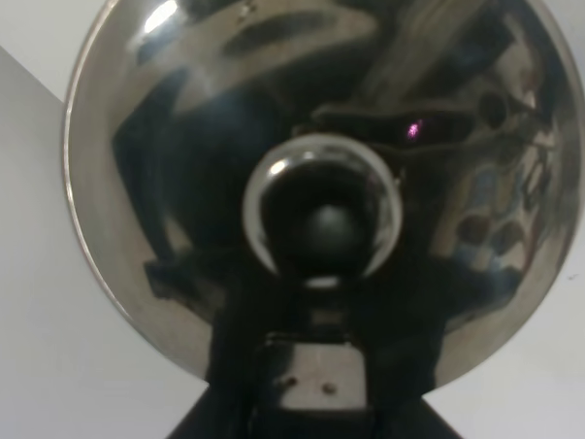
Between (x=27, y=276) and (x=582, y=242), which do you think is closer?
(x=582, y=242)

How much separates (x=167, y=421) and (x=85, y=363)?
56 mm

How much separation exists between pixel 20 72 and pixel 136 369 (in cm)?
18.2

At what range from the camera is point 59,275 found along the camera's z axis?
32.3 centimetres

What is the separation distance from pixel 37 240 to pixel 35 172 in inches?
1.54

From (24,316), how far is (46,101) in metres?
0.12

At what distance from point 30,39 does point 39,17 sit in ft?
0.06

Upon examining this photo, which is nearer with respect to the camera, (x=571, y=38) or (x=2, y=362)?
(x=571, y=38)

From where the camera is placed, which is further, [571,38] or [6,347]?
[6,347]

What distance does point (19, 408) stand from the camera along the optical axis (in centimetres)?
29.9

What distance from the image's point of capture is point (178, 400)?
337 mm

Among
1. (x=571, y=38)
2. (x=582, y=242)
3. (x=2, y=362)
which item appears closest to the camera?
(x=571, y=38)

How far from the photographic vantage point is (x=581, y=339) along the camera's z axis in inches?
10.49

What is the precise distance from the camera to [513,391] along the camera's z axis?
12.65 inches

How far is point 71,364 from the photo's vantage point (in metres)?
0.31

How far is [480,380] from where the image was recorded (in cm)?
32.8

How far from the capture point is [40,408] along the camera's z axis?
0.30 metres

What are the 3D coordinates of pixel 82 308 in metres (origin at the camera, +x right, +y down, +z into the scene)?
(-0.115, 0.049, 0.324)

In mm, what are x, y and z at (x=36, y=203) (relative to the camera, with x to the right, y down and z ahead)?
(-141, -9, 328)

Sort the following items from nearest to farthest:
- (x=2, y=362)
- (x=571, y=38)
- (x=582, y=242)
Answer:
(x=571, y=38), (x=582, y=242), (x=2, y=362)

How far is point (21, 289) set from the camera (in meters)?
0.31

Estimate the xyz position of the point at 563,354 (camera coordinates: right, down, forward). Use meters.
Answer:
(0.128, 0.064, 0.281)
